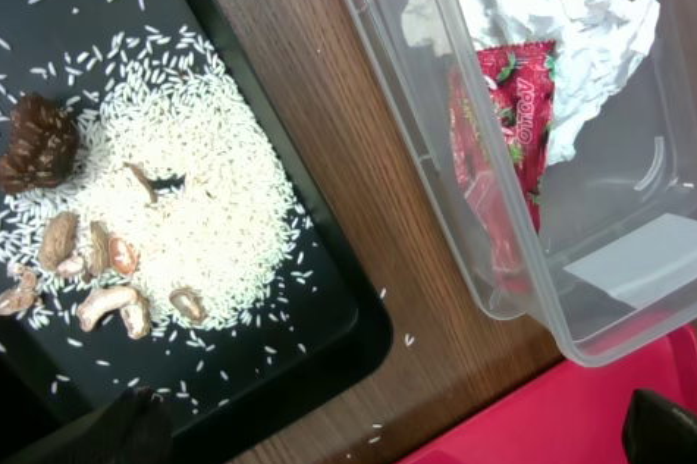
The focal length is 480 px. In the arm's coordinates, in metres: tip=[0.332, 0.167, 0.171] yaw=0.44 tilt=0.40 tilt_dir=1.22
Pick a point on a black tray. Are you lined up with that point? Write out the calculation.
Black tray: pixel (339, 322)
Spot straight below the gripper: (302, 249)
Gap right in the picture ≈ 0.021 m
Gap up in the picture ≈ -0.045 m
Picture right, in the arm's axes = (cos(yaw), sin(yaw)) = (cos(0.44), sin(0.44)) = (0.905, 0.426)
Picture up, in the arm's axes = (-sin(yaw), cos(yaw)) = (-0.426, 0.905)
Move = gap right × picture right + gap up × picture up = 0.021 × (0.905, 0.426) + (-0.045) × (-0.426, 0.905) = (0.038, -0.032) m
New position = tip + move = (0.332, 0.167) + (0.038, -0.032) = (0.370, 0.135) m
Length of the move = √(0.038² + (-0.032)²) = 0.050 m
Lined up (within 0.02 m)? 0.050 ≥ 0.02, so no
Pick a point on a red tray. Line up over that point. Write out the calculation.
Red tray: pixel (534, 454)
Spot straight below the gripper: (302, 249)
Gap right in the picture ≈ 0.163 m
Gap up in the picture ≈ -0.159 m
Picture right, in the arm's axes = (cos(yaw), sin(yaw)) = (cos(0.44), sin(0.44)) = (0.905, 0.426)
Picture up, in the arm's axes = (-sin(yaw), cos(yaw)) = (-0.426, 0.905)
Move = gap right × picture right + gap up × picture up = 0.163 × (0.905, 0.426) + (-0.159) × (-0.426, 0.905) = (0.215, -0.074) m
New position = tip + move = (0.332, 0.167) + (0.215, -0.074) = (0.547, 0.093) m
Length of the move = √(0.215² + (-0.074)²) = 0.227 m
Lined up to begin with (within 0.02 m)? 0.227 ≥ 0.02, so no
